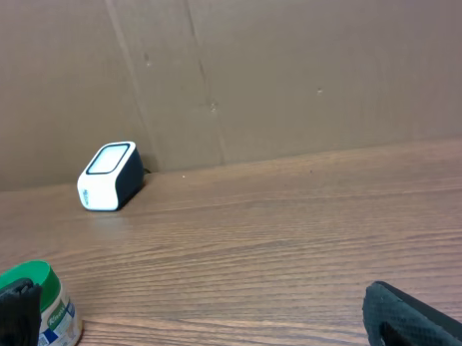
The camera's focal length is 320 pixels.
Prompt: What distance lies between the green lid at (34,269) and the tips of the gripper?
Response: 28.5 cm

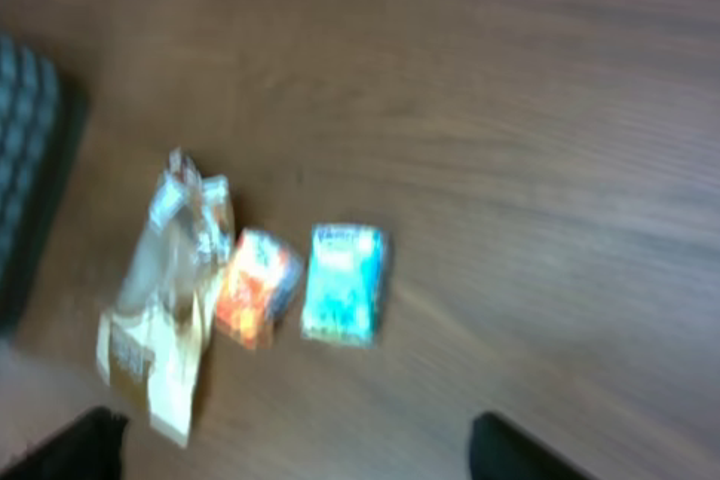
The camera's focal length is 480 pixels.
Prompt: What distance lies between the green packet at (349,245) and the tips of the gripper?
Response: 24.6 cm

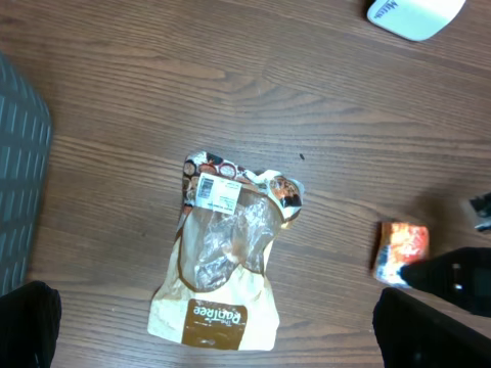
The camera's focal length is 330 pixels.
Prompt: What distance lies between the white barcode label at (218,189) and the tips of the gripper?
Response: 28.5 cm

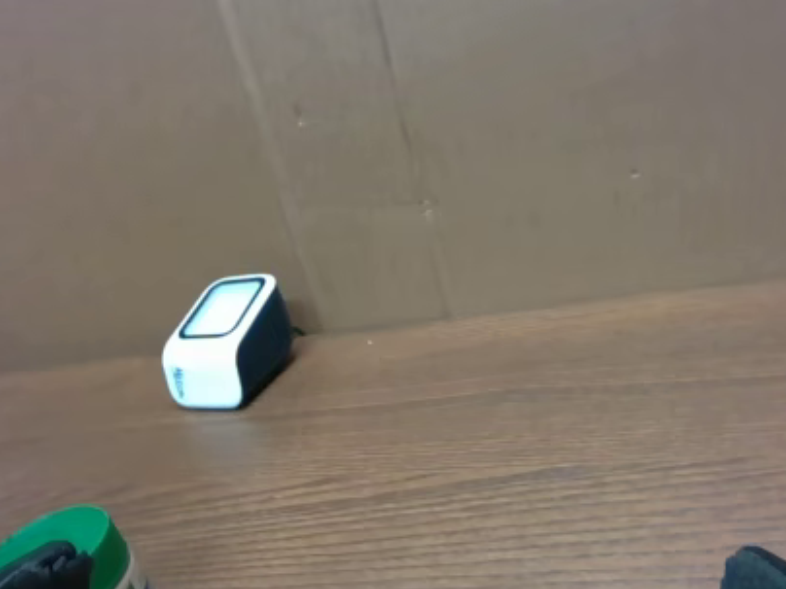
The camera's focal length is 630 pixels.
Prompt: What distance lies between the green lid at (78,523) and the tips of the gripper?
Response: 28.5 cm

